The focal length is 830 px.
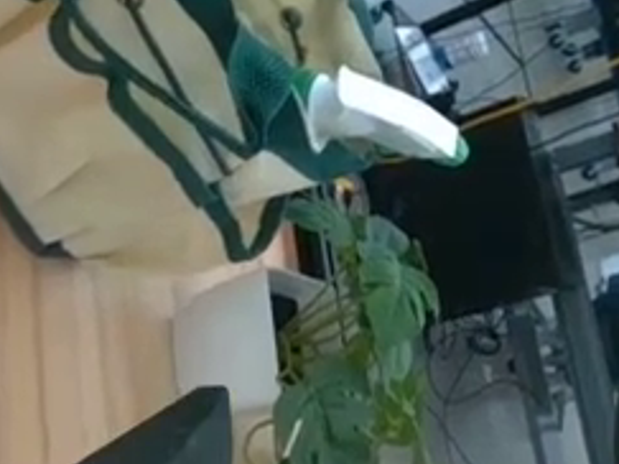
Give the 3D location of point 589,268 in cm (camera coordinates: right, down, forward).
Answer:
(91.7, 12.2, 264.8)

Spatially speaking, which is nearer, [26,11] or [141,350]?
[26,11]

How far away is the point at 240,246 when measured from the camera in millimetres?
305

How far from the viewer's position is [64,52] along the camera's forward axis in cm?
27.7

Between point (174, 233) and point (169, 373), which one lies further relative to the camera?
point (169, 373)

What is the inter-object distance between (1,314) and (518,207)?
229.0 centimetres

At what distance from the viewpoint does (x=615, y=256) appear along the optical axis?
9.218 feet

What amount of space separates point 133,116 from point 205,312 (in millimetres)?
149

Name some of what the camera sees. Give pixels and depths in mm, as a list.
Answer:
- pale nozzle [373,116]: 301 mm

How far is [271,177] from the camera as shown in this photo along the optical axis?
28.6 cm

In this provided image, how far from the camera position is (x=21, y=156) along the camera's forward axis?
1.060 feet

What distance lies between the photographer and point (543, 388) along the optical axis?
290.6cm

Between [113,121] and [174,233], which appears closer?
[113,121]

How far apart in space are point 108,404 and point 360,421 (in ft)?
0.378

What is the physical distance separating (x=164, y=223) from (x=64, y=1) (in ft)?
0.294

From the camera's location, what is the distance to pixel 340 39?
37.6 cm

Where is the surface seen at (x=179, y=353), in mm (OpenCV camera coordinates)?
(-64, 61, 415)

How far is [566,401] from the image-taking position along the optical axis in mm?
2881
